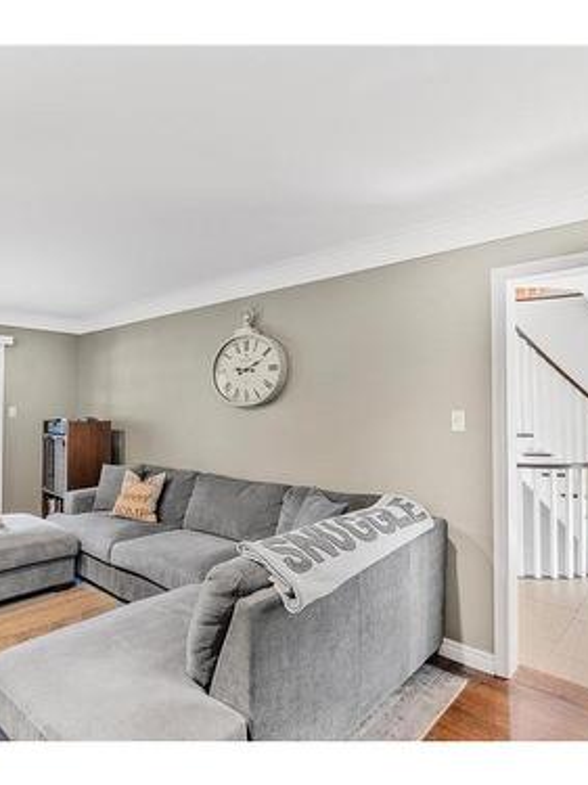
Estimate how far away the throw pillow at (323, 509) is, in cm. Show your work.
Opposite edges: (291, 525), (349, 507)
True span: about 35.3 cm
Span in the image = sqrt((349 - 291)^2 + (525 - 507)^2) = 61 px
Focal length: about 480 px
Depth = focal length * true span / span in the image = 480 * 35.3 / 61 = 277.8 cm
